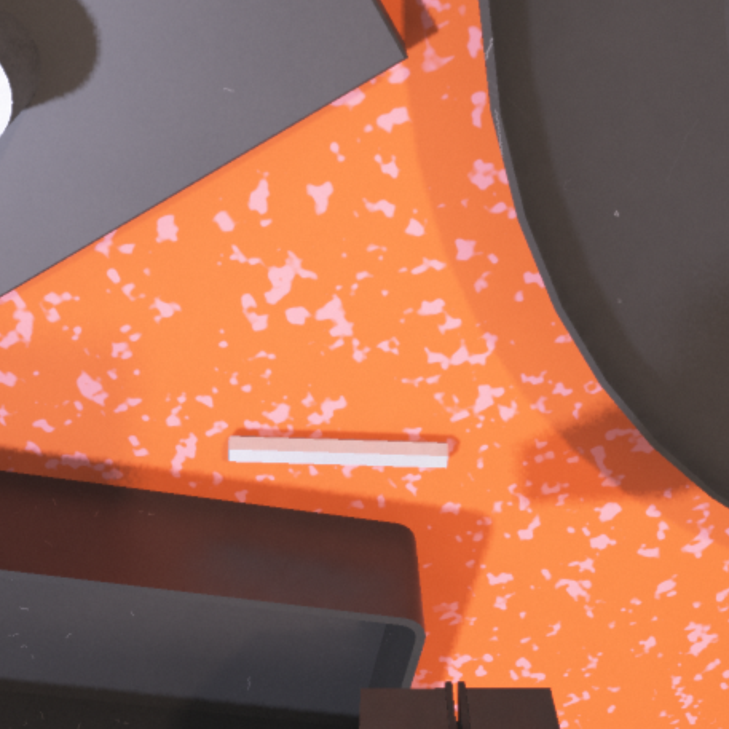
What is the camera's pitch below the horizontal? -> 59 degrees
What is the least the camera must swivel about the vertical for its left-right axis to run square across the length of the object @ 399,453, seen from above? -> 84 degrees
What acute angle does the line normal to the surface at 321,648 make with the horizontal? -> 90 degrees
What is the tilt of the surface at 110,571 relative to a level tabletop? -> 90 degrees
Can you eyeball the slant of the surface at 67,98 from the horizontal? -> 0 degrees
